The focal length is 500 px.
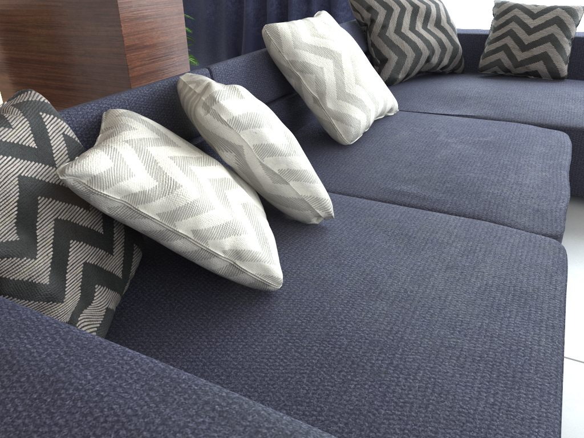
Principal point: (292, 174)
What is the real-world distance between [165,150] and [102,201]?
6.9 inches

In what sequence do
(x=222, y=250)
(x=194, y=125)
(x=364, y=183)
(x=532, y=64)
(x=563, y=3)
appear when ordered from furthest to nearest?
(x=563, y=3) → (x=532, y=64) → (x=364, y=183) → (x=194, y=125) → (x=222, y=250)

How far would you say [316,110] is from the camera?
1.62m

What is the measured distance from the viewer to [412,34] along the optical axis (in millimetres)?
2387

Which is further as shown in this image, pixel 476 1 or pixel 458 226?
pixel 476 1

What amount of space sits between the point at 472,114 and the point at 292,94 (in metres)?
0.72

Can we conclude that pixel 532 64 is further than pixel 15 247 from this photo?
Yes

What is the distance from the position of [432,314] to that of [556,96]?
5.09 feet

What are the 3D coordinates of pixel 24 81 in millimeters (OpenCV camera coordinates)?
(-1483, -514, 2790)

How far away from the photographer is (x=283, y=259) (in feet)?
3.30

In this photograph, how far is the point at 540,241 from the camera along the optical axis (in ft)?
3.58

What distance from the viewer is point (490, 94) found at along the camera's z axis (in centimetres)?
209

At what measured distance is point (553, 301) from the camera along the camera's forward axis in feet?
2.93

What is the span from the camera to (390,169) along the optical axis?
1.45 metres

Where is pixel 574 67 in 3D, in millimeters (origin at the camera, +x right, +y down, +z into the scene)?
(1374, -519, 2455)

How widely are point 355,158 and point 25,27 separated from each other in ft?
6.74

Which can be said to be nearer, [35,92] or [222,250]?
[222,250]

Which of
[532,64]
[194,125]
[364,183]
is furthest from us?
[532,64]

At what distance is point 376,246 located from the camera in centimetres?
106

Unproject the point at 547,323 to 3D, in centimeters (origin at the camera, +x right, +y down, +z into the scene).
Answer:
(42, 25, 84)

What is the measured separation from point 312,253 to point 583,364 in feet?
2.28

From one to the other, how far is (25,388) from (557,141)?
1.67 m

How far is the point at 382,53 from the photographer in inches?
93.0
